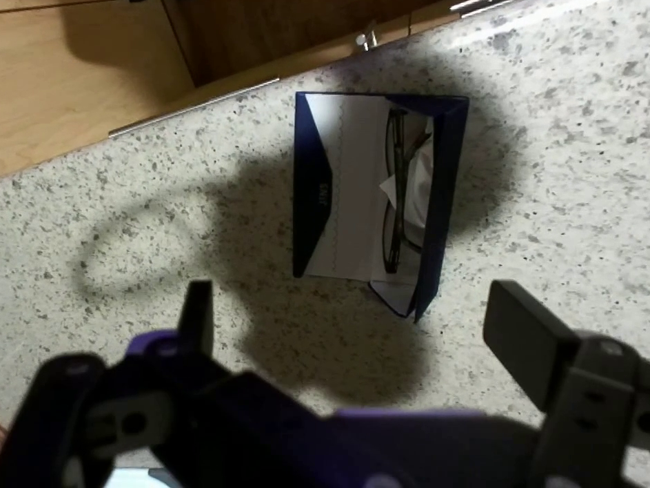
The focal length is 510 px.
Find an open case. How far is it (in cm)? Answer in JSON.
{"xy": [356, 191], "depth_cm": 42.2}
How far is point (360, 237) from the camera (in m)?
0.440
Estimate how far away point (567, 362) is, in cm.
12.0
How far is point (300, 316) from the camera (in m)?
0.504
